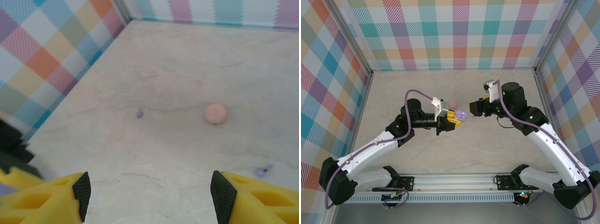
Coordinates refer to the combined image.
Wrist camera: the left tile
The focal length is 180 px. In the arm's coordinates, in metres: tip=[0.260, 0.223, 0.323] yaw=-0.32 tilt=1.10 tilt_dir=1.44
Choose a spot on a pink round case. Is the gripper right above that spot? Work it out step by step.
Pink round case: pixel (216, 113)
Spot straight below the gripper: (210, 221)
Error right in the picture ≈ 0.054 m
Error up in the picture ≈ 0.212 m
Picture right, in the arm's axes = (cos(yaw), sin(yaw)) = (cos(-0.32), sin(-0.32)) = (0.949, -0.315)
Picture up, in the arm's axes = (-sin(yaw), cos(yaw)) = (0.315, 0.949)
Move = error right * picture right + error up * picture up = 0.054 * (0.949, -0.315) + 0.212 * (0.315, 0.949) = (0.118, 0.184) m
New position = tip + move = (0.260, 0.223) + (0.118, 0.184) = (0.378, 0.407) m
Length of the move = sqrt(0.118^2 + 0.184^2) = 0.219 m
Lined up (within 0.02 m)? 0.219 >= 0.02, so no
